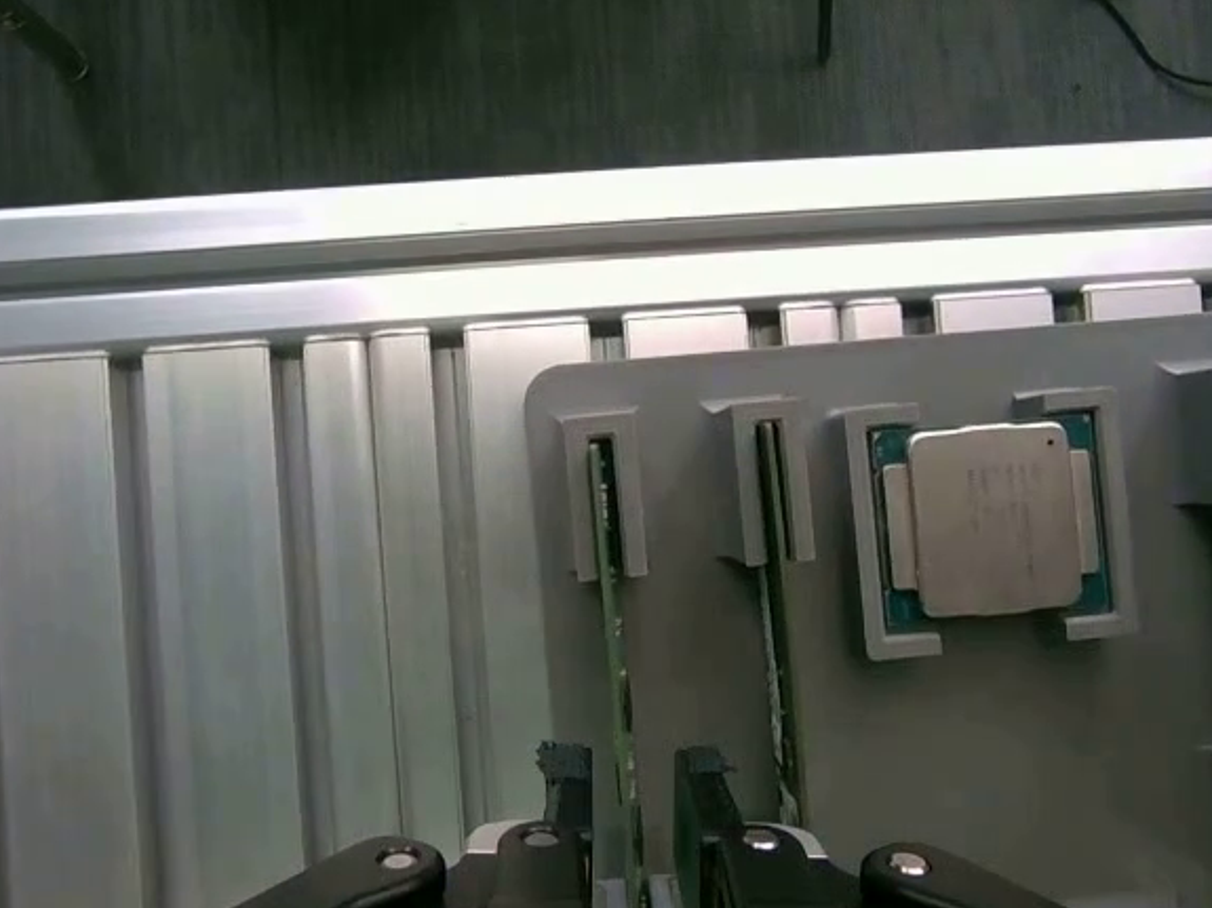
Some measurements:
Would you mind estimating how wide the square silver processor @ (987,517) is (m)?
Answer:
0.038
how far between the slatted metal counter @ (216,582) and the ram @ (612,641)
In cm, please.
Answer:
10.0
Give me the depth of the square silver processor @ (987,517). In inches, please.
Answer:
7.4
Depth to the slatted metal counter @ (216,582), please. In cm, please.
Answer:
20.2
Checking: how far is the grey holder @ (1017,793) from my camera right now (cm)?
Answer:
20.0
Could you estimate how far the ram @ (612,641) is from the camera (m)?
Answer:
0.176
